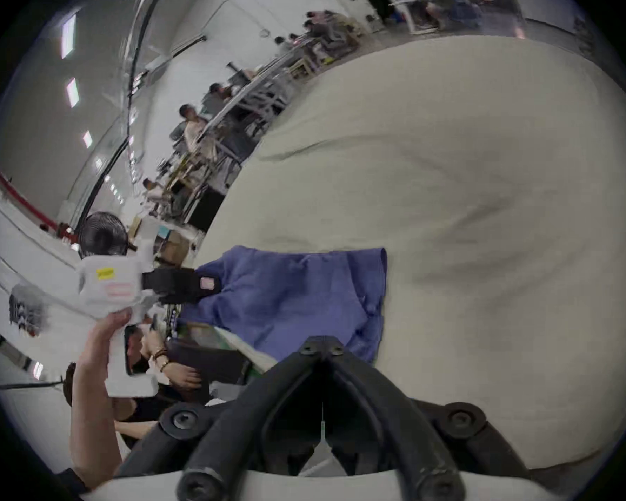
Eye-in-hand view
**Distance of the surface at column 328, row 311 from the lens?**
0.270m

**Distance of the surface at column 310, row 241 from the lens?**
0.369m

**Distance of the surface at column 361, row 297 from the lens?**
0.256m

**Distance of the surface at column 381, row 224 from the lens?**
0.292m

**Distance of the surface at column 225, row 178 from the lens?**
2.514m

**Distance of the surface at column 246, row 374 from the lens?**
0.886m

